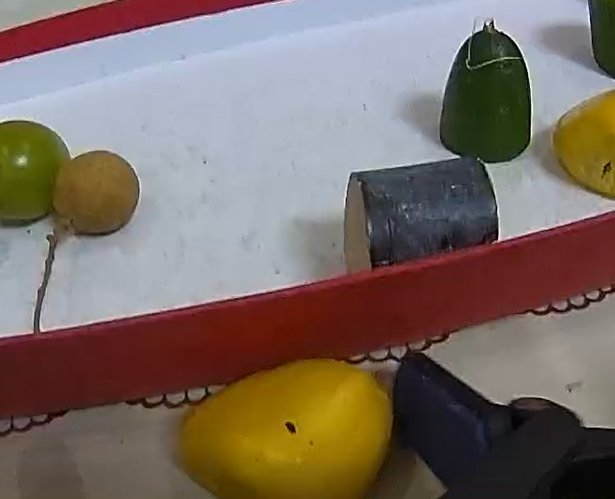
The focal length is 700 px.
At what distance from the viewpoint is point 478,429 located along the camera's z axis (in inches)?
4.14

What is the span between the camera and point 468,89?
220 millimetres

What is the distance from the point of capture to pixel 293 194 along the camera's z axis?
226mm

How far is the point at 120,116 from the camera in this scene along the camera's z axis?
0.890 feet

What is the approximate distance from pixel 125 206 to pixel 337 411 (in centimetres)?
10.6

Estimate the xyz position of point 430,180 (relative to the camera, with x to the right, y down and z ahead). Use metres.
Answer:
(0.030, -0.016, 0.168)

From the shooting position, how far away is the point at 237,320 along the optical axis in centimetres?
15.2

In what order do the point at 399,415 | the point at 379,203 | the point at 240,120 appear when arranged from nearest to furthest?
the point at 399,415, the point at 379,203, the point at 240,120

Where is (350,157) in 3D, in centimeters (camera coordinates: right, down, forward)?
(1.5, -3.1, 23.9)

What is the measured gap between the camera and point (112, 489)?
6.03 inches

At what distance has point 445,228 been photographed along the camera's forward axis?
0.163 meters

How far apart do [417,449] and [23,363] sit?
0.292ft

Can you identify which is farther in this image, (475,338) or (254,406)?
(475,338)

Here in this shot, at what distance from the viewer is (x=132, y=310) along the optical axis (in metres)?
0.194

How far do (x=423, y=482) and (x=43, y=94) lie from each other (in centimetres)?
23.8

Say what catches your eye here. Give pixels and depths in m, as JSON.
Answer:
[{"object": "red tray", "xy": [292, 326], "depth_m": 0.157}, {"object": "longan", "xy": [97, 192], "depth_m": 0.205}, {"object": "yellow fruit", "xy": [287, 452], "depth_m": 0.134}]

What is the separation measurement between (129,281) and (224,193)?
4.6 cm

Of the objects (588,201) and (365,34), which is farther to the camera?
(365,34)
